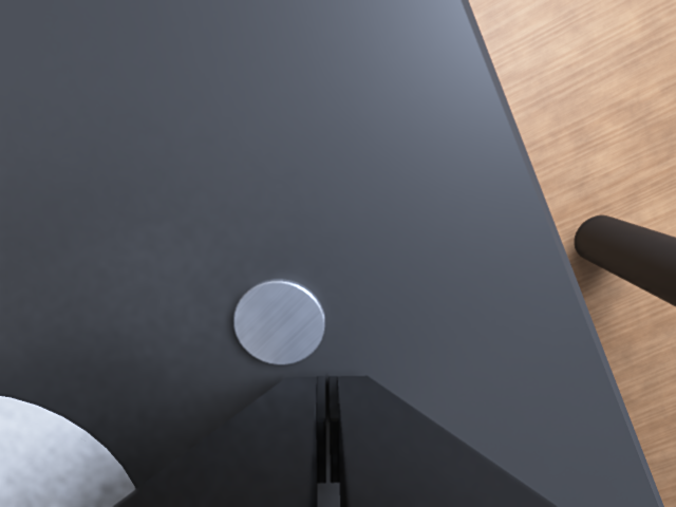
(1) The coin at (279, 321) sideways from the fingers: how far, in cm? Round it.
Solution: Left: 1 centimetre.
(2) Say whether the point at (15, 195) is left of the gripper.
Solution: Yes.
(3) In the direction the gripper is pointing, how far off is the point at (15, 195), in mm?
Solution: Roughly 5 millimetres.
